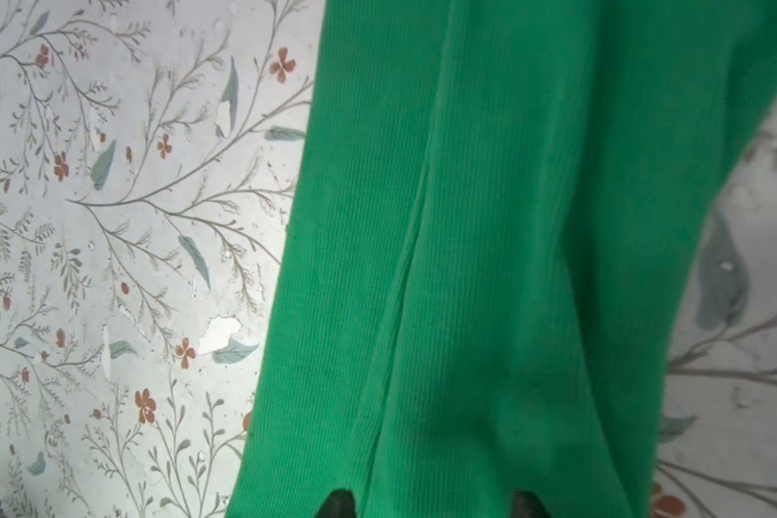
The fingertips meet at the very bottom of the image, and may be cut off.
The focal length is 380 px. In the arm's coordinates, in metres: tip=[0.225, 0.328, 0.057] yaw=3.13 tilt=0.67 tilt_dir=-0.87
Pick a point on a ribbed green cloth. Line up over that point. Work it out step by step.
Ribbed green cloth: at (541, 102)
Going straight down, the gripper lands at: (475, 465)
Gap right in the picture ≈ 0.023 m
Gap up in the picture ≈ 0.103 m
Picture right, in the arm's axes = (cos(yaw), sin(yaw)) = (cos(3.13), sin(3.13)) = (-1.000, 0.012)
Picture up, in the arm's axes = (-sin(yaw), cos(yaw)) = (-0.012, -1.000)
Move = gap right * picture right + gap up * picture up = 0.023 * (-1.000, 0.012) + 0.103 * (-0.012, -1.000) = (-0.024, -0.103) m
Target = tip + move = (0.225, 0.328) + (-0.024, -0.103) = (0.201, 0.225) m
Length of the move = sqrt((-0.024)^2 + (-0.103)^2) = 0.106 m
Lined up to begin with (within 0.02 m)? 0.106 >= 0.02, so no
